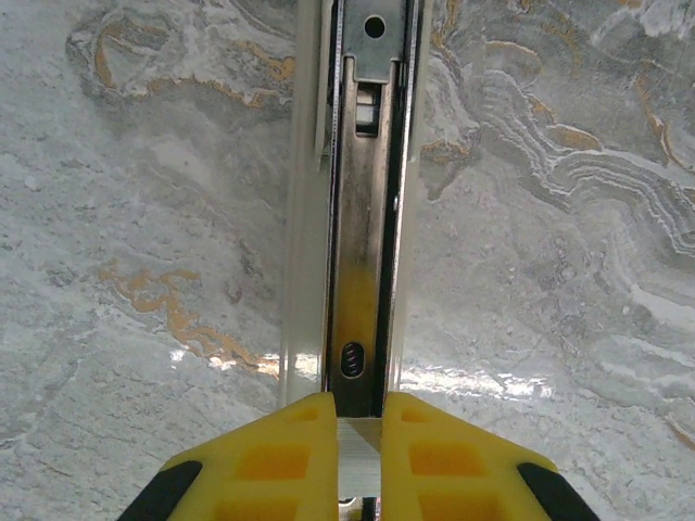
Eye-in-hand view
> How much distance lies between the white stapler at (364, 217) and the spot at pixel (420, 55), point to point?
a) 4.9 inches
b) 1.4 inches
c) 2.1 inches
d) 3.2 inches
b
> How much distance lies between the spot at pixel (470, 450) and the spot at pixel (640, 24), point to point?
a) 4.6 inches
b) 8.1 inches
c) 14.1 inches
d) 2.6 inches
a
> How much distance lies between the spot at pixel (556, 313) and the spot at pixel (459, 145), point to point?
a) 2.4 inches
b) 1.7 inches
a
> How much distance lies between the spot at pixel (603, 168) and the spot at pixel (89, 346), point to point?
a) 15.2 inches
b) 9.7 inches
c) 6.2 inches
c
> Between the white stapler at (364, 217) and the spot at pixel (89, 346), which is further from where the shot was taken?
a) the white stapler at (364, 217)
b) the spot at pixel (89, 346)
b
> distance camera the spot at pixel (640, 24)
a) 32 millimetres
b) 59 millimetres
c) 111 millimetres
c
